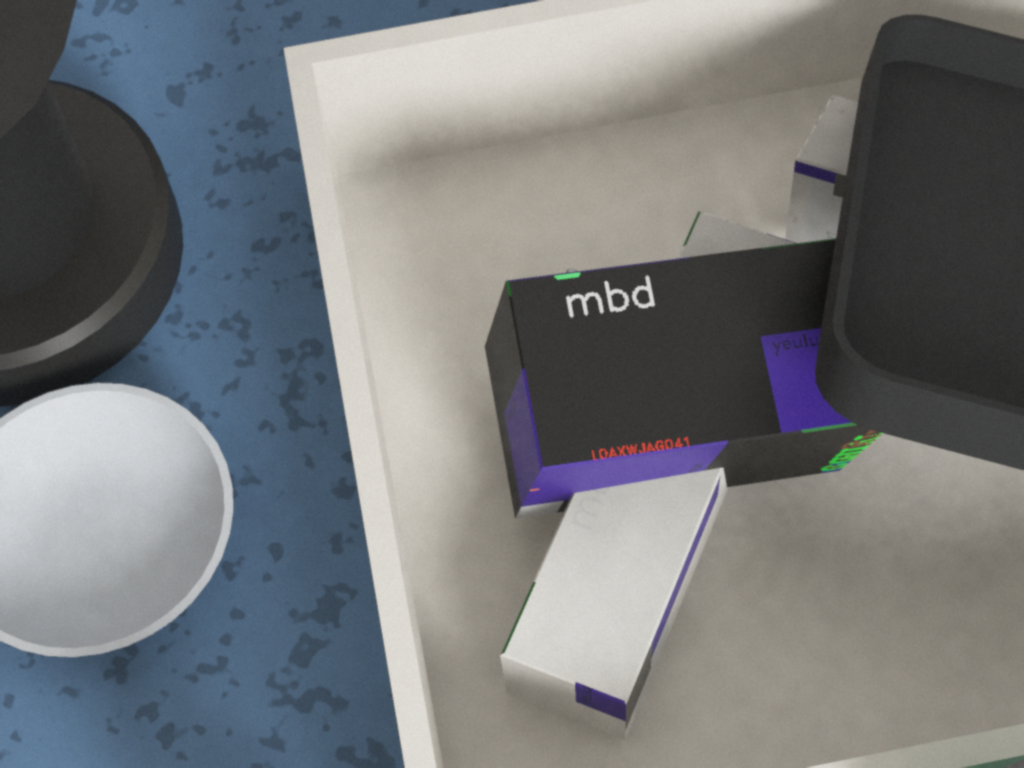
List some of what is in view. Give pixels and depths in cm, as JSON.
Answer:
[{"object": "box", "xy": [665, 374], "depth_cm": 60.2}]

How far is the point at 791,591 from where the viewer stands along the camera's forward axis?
655mm

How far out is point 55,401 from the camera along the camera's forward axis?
676 mm

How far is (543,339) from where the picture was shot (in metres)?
0.601

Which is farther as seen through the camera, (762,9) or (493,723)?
(762,9)

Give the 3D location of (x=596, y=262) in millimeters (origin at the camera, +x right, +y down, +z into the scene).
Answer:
(32, -46, 718)

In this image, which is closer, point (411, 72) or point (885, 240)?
point (885, 240)

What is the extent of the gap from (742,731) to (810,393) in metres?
0.117

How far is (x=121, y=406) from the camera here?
26.75 inches

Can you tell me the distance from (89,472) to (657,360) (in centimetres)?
21.9

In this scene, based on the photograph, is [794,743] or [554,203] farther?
[554,203]

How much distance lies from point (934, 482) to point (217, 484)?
9.89 inches

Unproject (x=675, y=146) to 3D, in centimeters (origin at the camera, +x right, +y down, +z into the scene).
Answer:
(6.4, -9.2, 74.0)

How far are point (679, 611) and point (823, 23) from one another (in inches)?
9.04

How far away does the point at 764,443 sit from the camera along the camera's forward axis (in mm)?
608

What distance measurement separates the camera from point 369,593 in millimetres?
665

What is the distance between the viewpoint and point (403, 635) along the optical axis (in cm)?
57.8

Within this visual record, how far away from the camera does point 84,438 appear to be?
68.5 cm
